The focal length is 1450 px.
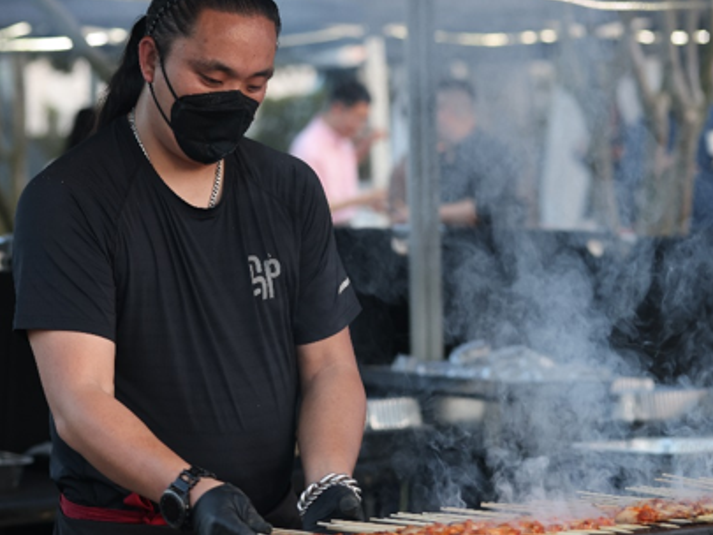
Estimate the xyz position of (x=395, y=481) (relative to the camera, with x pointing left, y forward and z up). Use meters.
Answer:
(-0.14, 5.24, -0.78)

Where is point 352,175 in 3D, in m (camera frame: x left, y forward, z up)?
(0.02, 9.12, 0.58)

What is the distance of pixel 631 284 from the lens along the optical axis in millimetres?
5922

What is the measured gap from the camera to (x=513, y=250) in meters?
6.27

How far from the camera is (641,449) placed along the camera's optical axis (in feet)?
14.0

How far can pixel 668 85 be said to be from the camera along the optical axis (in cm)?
942

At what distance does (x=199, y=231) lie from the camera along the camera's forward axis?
2.77m

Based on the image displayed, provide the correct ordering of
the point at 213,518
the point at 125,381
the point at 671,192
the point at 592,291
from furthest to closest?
the point at 671,192 > the point at 592,291 > the point at 125,381 > the point at 213,518

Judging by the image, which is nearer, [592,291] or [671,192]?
[592,291]

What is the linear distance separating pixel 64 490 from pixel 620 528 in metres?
1.15

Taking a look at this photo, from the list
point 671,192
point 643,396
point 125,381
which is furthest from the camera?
point 671,192

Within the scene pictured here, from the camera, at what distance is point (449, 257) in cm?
612

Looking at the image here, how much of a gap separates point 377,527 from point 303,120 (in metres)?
20.7

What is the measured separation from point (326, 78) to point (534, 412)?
1288 cm

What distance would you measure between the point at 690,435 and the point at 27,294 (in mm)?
2758

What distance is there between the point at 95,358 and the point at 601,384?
236cm

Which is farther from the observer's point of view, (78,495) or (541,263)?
(541,263)

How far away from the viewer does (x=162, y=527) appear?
273cm

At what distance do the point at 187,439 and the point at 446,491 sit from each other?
7.86 feet

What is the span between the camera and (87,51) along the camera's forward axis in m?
8.41

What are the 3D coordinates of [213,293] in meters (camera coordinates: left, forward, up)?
(0.27, 2.75, -0.05)

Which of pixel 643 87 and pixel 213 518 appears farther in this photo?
pixel 643 87

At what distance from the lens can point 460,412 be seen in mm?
4944
